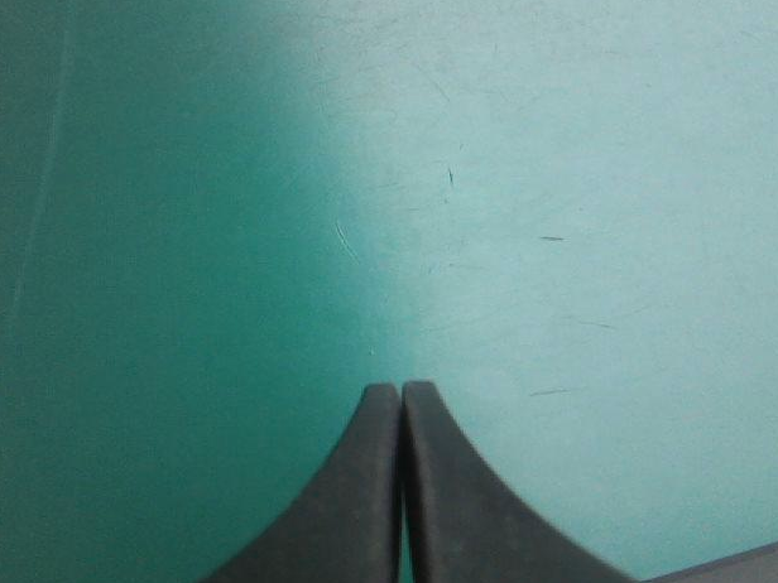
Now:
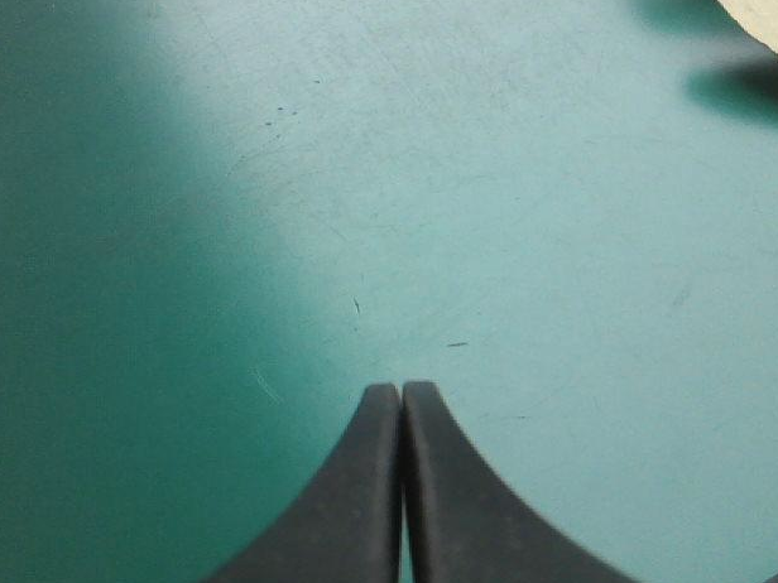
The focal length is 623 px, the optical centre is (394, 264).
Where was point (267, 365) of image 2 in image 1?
[348, 222]
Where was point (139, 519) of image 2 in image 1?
[209, 349]
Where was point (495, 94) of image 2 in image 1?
out of view
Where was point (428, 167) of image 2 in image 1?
[554, 31]
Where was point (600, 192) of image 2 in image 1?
[745, 97]
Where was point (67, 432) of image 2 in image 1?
[141, 250]
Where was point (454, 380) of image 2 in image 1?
[542, 275]
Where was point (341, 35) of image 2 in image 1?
out of view
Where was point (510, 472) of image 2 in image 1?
[584, 377]
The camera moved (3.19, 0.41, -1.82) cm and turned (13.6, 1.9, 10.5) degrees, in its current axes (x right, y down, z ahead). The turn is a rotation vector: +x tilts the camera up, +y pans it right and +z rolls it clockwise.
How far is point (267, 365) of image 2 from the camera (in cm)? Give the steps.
Same point in image 1: (348, 222)
Lens distortion: small
Without the rotation = (348, 222) rotated by (-13.6, -1.9, -10.5) degrees = (333, 382)
Shift in x = 333 - 267 = 66 px
Pixels from centre = 333 - 394 = -61 px
Depth = (focal length * move right - pixels from centre * move ahead) / shift = (623 * 3.19 - (-61) * (-1.82)) / 66 = (1987.37 - 111.02) / 66 = 1876.35 / 66 = 28.4 cm
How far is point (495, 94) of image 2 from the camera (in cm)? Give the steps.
Same point in image 1: out of view, so can't triangulate
Depth: about 36.0 cm
